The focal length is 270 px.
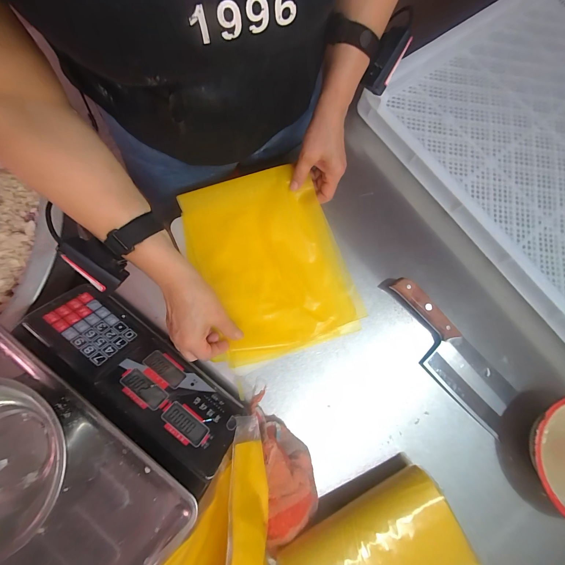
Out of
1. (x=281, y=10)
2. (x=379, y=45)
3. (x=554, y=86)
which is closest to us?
(x=281, y=10)

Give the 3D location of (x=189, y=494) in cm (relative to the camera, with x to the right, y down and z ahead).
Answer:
(-10.0, 22.7, 29.0)

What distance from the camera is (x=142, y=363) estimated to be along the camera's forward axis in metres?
0.37

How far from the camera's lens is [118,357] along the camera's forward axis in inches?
14.24

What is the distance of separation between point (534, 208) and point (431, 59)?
13.80 inches

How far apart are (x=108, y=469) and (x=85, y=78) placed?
0.43 metres

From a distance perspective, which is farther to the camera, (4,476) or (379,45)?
(379,45)

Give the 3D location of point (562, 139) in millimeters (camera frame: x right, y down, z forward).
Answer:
(532, -272, 513)

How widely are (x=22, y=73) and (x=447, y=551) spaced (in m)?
0.68

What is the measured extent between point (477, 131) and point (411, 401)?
0.52 m

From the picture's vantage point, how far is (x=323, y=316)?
0.41 metres

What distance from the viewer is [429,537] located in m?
0.34

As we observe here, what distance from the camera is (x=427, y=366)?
435 millimetres

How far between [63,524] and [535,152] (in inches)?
35.49

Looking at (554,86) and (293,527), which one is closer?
(293,527)

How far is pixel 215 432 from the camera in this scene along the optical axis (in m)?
0.36

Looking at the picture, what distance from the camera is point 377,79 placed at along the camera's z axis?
0.36m

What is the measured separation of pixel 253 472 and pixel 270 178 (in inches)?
16.05

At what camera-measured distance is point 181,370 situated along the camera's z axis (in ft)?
1.26

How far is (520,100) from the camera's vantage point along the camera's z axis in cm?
54.4

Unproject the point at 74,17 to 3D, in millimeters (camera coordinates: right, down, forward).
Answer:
(-119, -152, 155)

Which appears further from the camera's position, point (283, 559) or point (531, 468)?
point (531, 468)

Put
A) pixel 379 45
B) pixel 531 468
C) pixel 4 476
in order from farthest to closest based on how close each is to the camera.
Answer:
pixel 531 468 → pixel 379 45 → pixel 4 476
